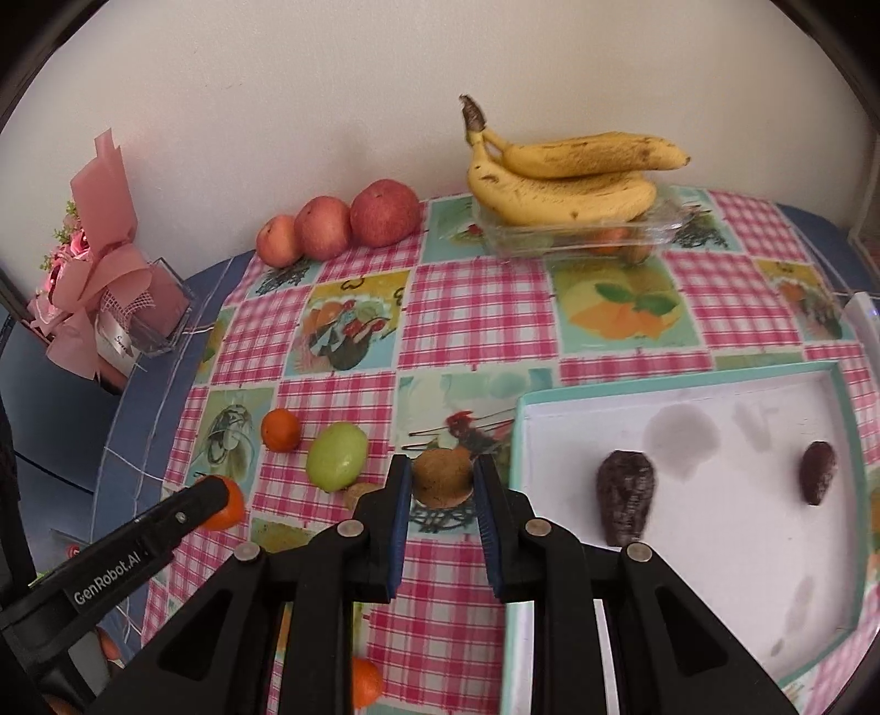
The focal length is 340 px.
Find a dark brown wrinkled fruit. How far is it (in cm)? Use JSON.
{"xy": [625, 477], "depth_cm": 15.3}
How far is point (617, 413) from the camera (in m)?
0.198
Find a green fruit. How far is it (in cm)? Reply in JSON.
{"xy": [337, 452], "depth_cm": 21.1}
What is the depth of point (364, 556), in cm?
6.7
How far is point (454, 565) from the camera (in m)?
0.187
